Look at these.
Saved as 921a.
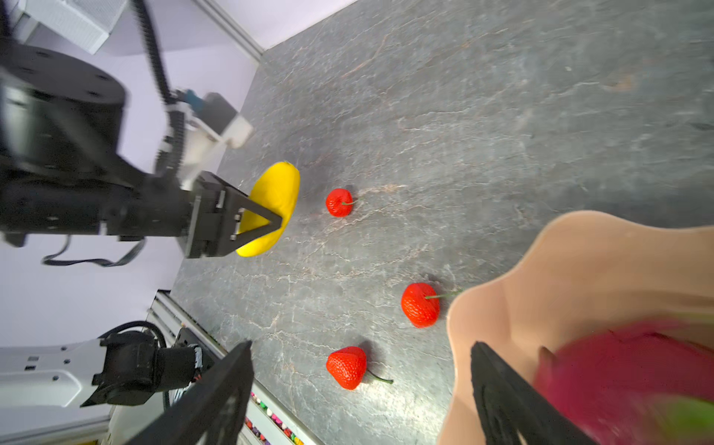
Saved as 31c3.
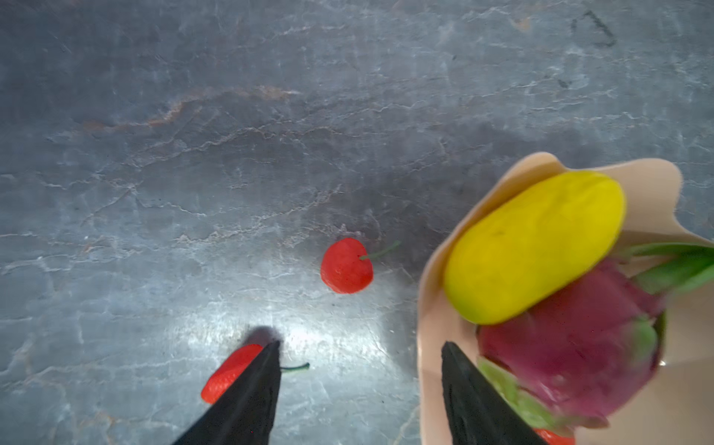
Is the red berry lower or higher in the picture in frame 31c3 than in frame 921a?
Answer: lower
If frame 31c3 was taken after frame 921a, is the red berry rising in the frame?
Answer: no
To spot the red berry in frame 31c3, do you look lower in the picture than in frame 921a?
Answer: yes
